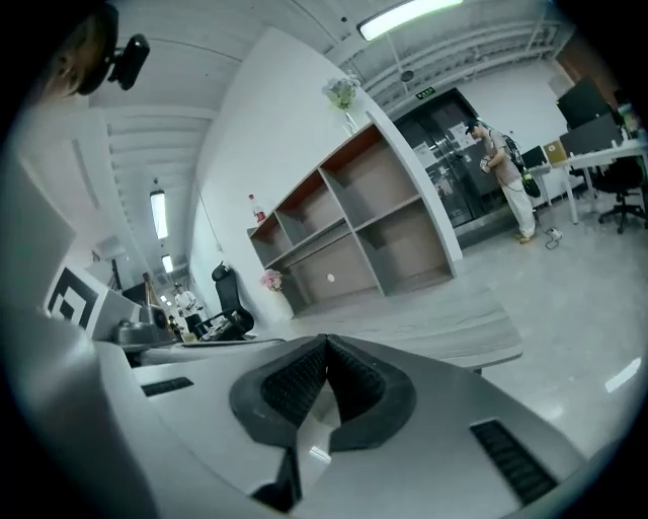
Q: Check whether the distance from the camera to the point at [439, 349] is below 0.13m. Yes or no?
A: No
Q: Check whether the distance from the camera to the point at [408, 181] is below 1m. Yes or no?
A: Yes
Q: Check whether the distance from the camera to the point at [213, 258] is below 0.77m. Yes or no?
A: No
